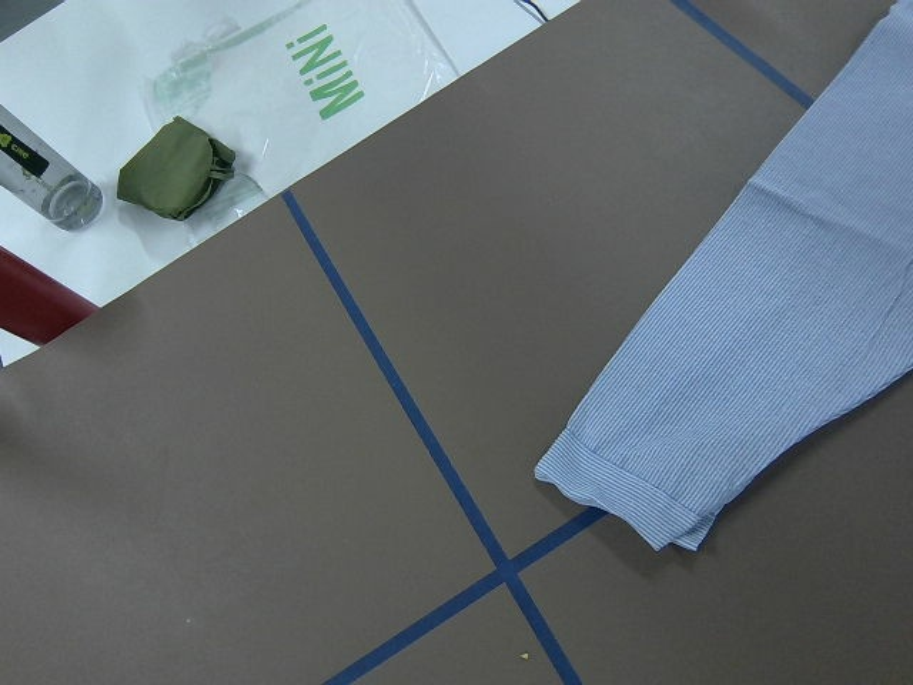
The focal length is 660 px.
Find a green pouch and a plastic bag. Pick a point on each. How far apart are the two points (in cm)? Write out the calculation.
Green pouch: pixel (171, 164), depth ≈ 75.5 cm
Plastic bag: pixel (314, 73), depth ≈ 82.0 cm
Offset across the image ≈ 19.8 cm
Depth offset = 82.0 − 75.5 = 6.5 cm
Straight-line distance = √(offset across the image² + depth offset²) = √(19.8² + 6.5²) = 20.8 cm
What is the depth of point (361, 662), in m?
0.440
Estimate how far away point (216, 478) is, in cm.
51.8
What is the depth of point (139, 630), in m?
0.483
